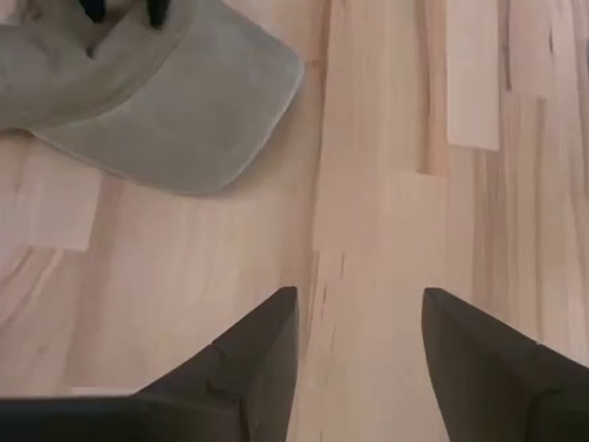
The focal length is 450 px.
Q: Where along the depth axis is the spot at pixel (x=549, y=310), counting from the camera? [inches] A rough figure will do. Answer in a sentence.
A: Looking through the camera, the spot at pixel (x=549, y=310) is about 12 inches away.
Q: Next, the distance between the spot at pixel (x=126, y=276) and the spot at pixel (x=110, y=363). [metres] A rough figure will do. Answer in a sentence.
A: The distance of the spot at pixel (x=126, y=276) from the spot at pixel (x=110, y=363) is about 0.05 metres.
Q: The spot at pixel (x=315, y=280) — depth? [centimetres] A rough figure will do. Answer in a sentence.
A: In camera coordinates, the spot at pixel (x=315, y=280) has a depth of 29 centimetres.
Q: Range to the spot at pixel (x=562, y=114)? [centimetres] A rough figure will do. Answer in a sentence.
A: The depth of the spot at pixel (x=562, y=114) is 34 centimetres.
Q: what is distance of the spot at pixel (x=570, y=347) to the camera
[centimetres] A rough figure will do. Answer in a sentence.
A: The spot at pixel (x=570, y=347) is at a depth of 30 centimetres.
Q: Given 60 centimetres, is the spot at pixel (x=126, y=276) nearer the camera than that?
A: yes
